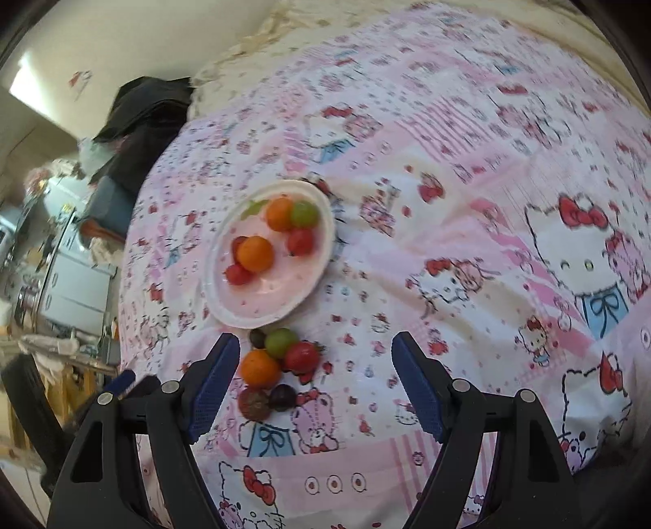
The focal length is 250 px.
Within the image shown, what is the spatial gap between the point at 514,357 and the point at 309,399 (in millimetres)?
177

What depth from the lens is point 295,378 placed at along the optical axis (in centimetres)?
22.9

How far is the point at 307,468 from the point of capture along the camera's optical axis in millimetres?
171

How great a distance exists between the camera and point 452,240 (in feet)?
0.657

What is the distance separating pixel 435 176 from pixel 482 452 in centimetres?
24.6

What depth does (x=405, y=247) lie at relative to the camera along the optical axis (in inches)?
8.97

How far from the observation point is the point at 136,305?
401 millimetres

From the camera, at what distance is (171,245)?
1.394ft

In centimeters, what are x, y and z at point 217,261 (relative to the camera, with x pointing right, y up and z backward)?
(-14.0, 1.3, -34.2)

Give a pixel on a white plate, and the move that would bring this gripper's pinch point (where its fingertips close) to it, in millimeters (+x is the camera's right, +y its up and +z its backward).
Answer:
[260, 313], offset (-64, -12, -150)

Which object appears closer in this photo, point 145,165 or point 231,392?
point 231,392

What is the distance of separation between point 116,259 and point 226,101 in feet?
2.389

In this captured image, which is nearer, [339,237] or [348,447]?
[348,447]

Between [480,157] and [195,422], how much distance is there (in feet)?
0.956

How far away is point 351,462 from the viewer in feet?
0.512

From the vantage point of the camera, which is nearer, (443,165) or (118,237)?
(443,165)

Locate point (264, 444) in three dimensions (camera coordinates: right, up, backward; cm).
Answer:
(-5.0, -16.9, -19.8)

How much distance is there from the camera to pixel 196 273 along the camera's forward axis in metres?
0.355

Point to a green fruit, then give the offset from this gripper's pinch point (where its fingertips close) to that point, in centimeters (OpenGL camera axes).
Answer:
[281,342], offset (-3.4, -3.3, -10.7)
